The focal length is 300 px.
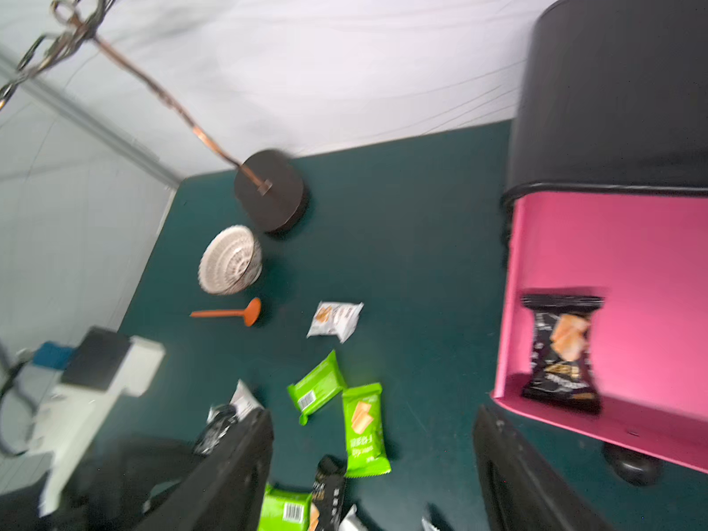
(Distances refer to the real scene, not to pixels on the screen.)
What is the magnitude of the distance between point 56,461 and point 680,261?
42.9 centimetres

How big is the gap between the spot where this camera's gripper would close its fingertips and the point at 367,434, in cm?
28.8

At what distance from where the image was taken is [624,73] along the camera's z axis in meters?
0.22

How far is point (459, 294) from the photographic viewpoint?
0.39 metres

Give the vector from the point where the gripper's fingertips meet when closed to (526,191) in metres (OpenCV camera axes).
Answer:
(0.126, -0.101, 0.123)

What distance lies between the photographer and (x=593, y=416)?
21.7cm

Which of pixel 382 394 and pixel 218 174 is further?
pixel 218 174

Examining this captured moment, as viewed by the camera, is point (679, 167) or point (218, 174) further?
point (218, 174)

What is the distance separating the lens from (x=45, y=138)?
57.3 cm

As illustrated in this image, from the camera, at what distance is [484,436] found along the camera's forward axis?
0.281ft

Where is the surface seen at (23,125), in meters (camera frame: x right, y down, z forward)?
(-0.590, -0.234, 0.550)

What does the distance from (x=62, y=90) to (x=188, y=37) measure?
32.3 centimetres

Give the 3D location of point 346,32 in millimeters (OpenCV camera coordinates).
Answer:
(-10, -297, 401)

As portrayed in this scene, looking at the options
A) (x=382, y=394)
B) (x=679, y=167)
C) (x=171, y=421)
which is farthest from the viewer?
(x=171, y=421)

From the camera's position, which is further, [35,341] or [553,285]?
[35,341]

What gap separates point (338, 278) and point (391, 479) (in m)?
0.26

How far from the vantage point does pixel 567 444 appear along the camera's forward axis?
0.948 feet

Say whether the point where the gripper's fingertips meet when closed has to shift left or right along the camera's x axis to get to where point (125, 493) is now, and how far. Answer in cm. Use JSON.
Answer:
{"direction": "left", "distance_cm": 13.7}

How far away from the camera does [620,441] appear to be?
190 millimetres

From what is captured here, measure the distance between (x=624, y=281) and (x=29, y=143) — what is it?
2.928 feet

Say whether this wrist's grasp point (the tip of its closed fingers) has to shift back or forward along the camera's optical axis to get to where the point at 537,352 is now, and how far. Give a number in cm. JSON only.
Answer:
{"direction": "forward", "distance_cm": 13.9}

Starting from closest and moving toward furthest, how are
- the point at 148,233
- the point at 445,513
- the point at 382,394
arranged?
the point at 445,513
the point at 382,394
the point at 148,233

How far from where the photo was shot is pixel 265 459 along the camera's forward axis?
0.309 feet

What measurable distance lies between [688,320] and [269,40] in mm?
542

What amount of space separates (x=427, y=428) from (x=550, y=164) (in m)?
0.28

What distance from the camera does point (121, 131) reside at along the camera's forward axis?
642mm

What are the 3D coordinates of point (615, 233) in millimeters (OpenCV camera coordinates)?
(206, -24, 226)
